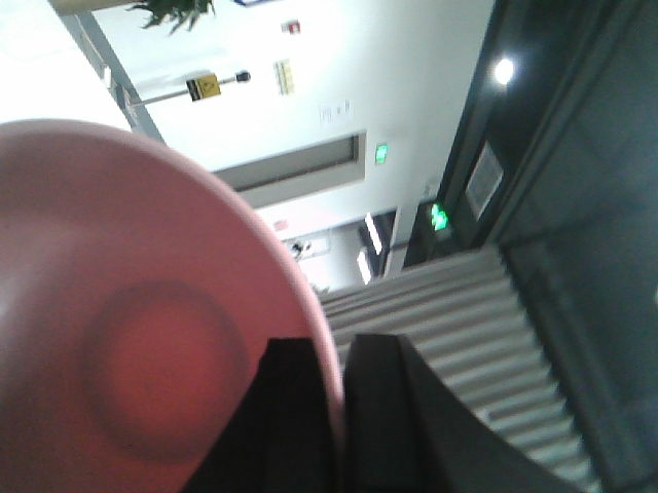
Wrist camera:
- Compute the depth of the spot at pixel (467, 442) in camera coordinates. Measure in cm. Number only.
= 7.5
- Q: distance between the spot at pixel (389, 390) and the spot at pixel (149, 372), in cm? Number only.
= 9.6
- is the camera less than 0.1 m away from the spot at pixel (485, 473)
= yes
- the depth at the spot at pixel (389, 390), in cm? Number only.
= 9.6
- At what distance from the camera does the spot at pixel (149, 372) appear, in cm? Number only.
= 16.2
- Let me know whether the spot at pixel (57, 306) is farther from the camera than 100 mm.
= yes
